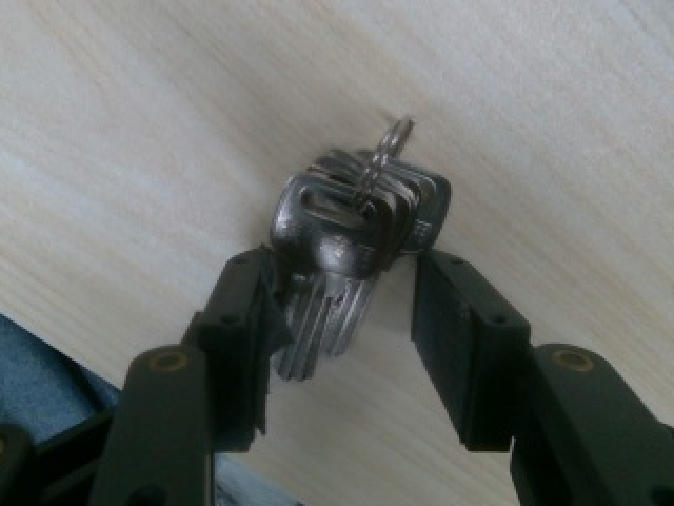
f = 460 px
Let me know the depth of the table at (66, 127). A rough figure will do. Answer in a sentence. I'd say 4 in.
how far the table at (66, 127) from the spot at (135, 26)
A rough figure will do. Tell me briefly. Close to 1 in.
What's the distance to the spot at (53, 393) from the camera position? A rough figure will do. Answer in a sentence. It's roughly 7 in from the lens.
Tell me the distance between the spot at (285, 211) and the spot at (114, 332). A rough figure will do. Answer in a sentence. They're about 2 in apart.
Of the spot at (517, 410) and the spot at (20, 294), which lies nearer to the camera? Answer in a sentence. It looks like the spot at (517, 410) is nearer.
